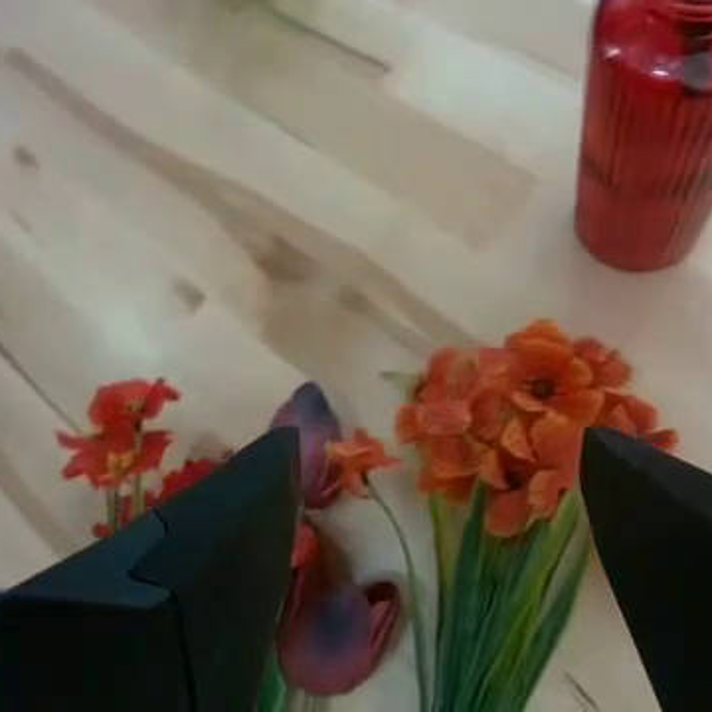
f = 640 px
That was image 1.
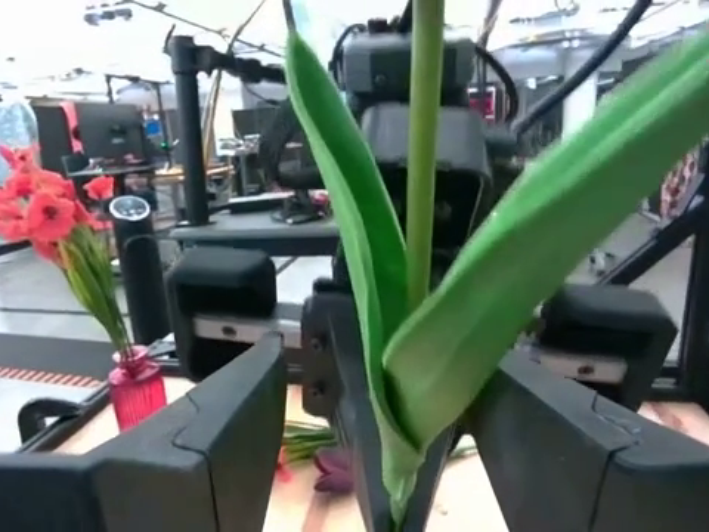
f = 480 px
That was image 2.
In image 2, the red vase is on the left.
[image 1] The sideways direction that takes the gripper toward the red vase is right.
